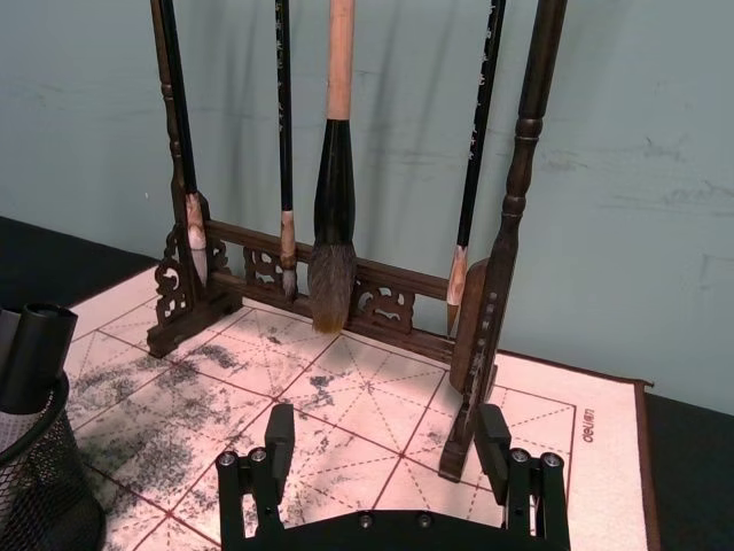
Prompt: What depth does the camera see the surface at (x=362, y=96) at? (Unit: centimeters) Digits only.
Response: 36.9

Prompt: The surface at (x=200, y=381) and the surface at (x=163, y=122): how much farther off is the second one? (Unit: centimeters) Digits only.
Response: 12.3

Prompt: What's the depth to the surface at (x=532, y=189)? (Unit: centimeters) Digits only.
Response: 34.3

